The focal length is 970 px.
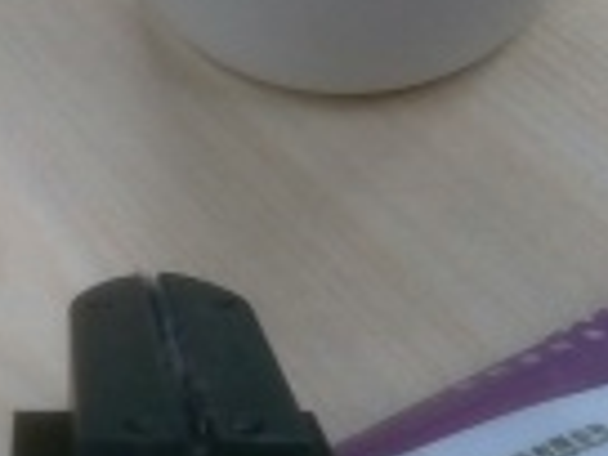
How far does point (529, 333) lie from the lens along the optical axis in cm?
14.1

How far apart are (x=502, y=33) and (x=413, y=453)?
7.6 centimetres

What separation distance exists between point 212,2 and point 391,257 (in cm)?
4.5

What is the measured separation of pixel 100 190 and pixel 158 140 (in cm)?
1.2

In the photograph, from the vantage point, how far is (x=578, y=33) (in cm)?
17.0

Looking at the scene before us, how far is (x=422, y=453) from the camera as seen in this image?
0.106 metres

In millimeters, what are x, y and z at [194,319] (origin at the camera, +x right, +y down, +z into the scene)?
(-11, 9, 97)

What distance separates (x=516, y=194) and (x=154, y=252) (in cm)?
5.3

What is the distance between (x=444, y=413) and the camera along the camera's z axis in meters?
0.113

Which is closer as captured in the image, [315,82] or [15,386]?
[15,386]

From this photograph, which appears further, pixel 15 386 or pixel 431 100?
pixel 431 100

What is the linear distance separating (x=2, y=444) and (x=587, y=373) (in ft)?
0.234

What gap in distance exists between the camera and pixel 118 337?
92mm

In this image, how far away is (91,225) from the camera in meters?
0.142

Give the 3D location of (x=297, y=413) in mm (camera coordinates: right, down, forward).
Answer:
(-1, 15, 83)

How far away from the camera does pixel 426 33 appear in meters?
0.147

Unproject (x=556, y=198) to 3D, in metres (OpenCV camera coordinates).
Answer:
(0.035, -0.004, 0.153)

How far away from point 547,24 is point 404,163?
36 millimetres

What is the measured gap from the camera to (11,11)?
0.528ft

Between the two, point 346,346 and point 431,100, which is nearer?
point 346,346

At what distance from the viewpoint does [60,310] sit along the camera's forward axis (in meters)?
0.134
